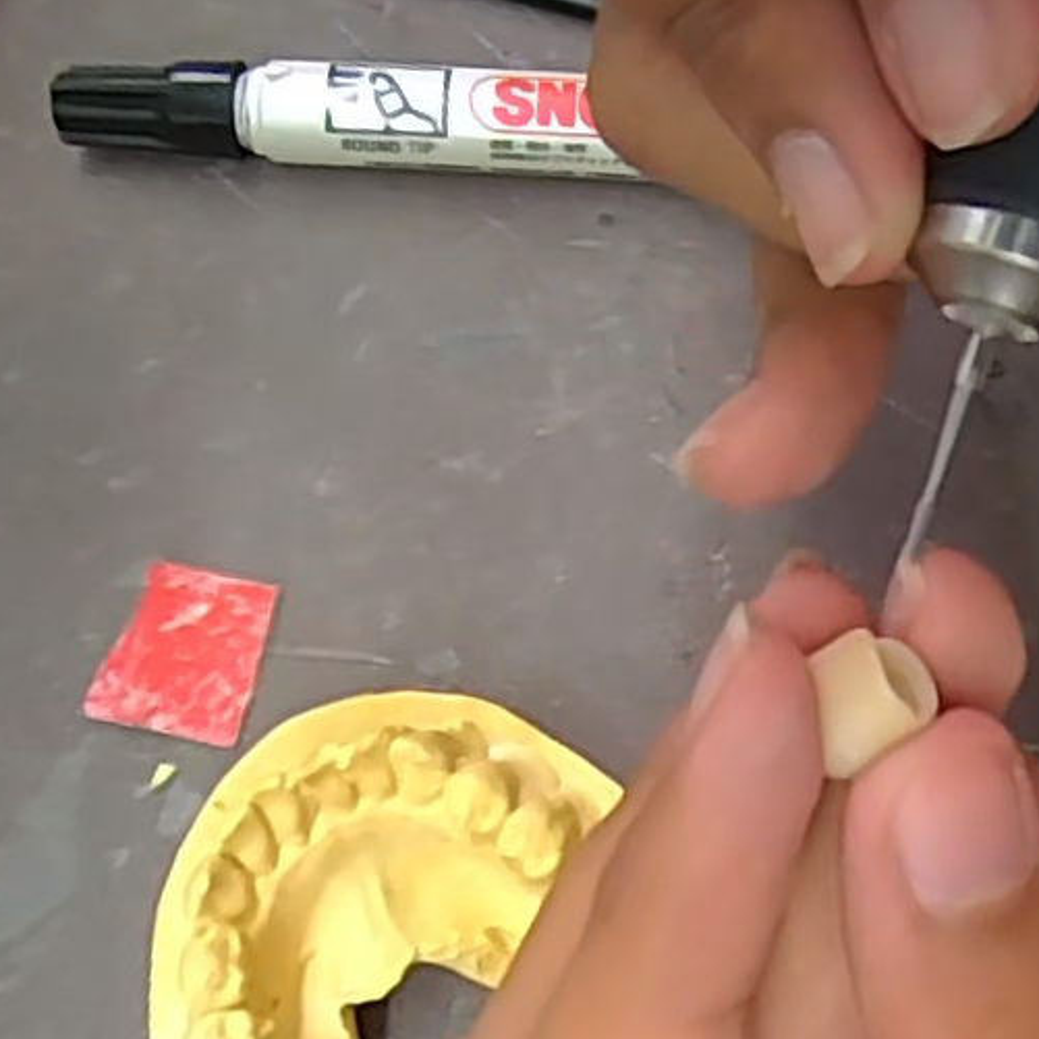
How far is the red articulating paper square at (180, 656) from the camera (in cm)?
16.0
